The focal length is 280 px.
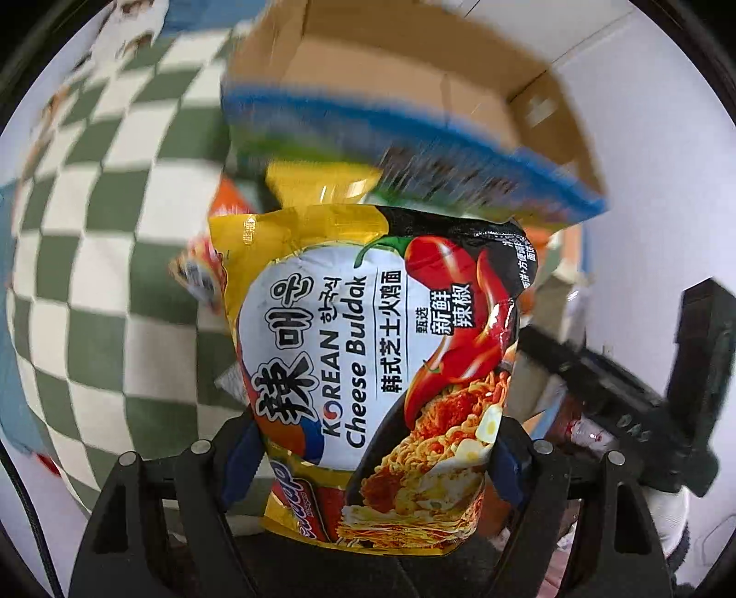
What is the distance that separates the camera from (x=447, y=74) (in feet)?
0.78

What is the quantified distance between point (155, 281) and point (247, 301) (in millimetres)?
137

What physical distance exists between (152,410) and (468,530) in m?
0.22

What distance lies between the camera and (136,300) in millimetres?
154

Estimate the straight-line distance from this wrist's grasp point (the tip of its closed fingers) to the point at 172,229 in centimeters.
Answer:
17.2

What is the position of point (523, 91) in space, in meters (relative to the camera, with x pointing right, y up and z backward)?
(0.204, 0.294, -0.250)

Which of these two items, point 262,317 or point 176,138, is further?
point 176,138

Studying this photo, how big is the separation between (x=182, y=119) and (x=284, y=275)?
21.4 cm

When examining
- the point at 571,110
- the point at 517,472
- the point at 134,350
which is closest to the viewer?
the point at 517,472

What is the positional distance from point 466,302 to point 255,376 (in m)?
0.07

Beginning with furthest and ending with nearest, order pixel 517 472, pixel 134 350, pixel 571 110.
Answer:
1. pixel 571 110
2. pixel 134 350
3. pixel 517 472

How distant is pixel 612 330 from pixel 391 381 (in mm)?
388

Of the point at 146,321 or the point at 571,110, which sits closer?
the point at 146,321

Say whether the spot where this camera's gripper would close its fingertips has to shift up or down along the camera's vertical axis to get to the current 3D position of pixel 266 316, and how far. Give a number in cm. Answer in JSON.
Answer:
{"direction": "up", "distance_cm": 3.3}

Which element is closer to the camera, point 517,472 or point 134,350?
point 517,472

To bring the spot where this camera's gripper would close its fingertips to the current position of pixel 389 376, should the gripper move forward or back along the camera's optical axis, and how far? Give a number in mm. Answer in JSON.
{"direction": "back", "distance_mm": 53}

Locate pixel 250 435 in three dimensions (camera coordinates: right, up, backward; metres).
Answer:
(-0.042, -0.043, -0.085)

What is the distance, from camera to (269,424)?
0.278ft

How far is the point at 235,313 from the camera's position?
0.09 metres

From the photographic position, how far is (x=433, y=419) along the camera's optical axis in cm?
7.8

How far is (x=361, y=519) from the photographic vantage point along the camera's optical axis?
3.31 inches

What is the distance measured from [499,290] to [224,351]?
0.584 ft

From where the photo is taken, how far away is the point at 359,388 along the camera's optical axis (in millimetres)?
79

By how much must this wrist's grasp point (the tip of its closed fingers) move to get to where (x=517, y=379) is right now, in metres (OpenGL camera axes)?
(0.143, -0.032, -0.112)

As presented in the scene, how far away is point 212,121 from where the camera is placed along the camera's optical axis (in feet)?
0.55

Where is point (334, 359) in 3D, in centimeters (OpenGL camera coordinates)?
(-1.0, -1.4, -7.9)

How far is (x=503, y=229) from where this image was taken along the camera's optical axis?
83mm
